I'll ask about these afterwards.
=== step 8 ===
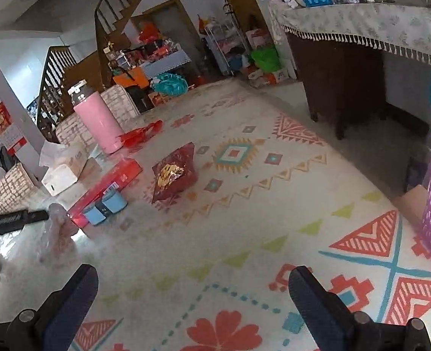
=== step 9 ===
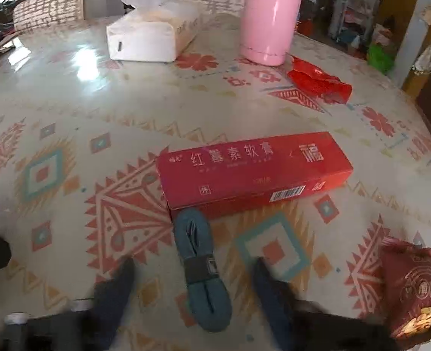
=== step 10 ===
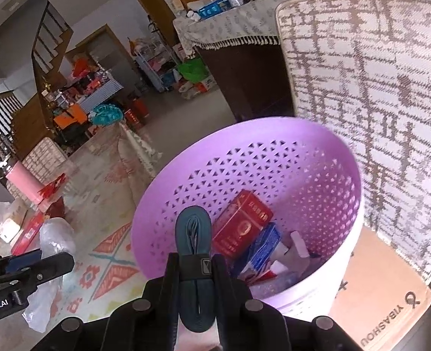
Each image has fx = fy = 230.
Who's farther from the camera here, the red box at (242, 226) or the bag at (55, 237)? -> The red box
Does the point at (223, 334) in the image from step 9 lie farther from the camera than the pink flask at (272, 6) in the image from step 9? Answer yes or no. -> No
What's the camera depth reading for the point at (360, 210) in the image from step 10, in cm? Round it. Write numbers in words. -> Twelve centimetres
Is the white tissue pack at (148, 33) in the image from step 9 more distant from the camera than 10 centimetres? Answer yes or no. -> Yes
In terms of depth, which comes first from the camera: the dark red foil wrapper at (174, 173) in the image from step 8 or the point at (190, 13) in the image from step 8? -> The dark red foil wrapper at (174, 173) in the image from step 8
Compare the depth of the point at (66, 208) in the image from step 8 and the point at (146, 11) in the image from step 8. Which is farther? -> The point at (146, 11) in the image from step 8
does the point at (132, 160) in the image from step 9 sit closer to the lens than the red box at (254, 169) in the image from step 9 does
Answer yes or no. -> No
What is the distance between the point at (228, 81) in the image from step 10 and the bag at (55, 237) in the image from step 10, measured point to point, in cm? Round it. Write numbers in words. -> One hundred fifty-seven centimetres
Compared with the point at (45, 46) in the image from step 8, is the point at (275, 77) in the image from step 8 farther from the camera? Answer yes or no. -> No
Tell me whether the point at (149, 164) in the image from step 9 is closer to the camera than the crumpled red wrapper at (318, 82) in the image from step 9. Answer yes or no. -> Yes
